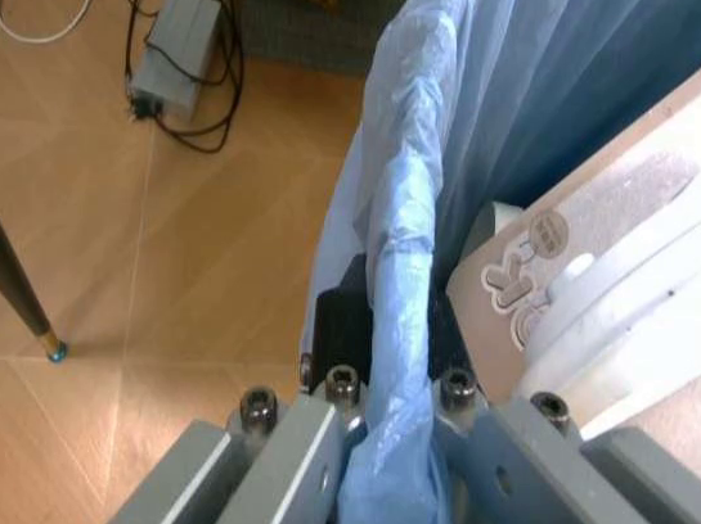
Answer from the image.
Operator: Estimate the camera's range to point x=71, y=475. Tell me briefly.
Robot: Point x=71, y=475 appears at a camera distance of 72.1 cm.
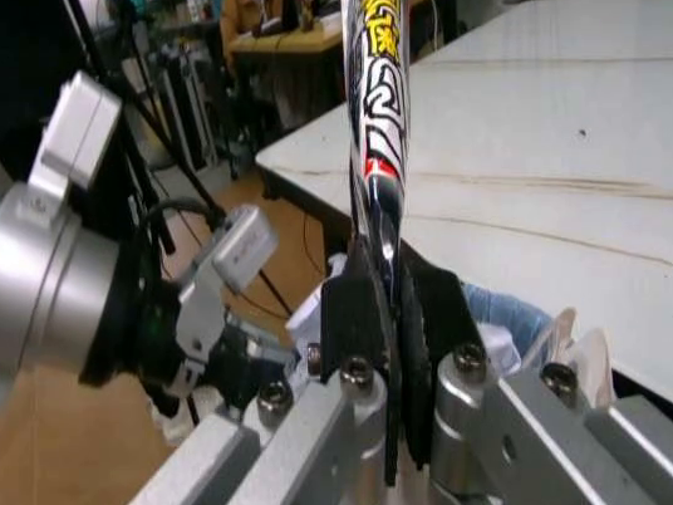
Operator: Estimate the camera's range to point x=480, y=274. Tell me briefly.
Robot: Point x=480, y=274 appears at a camera distance of 34.6 cm.
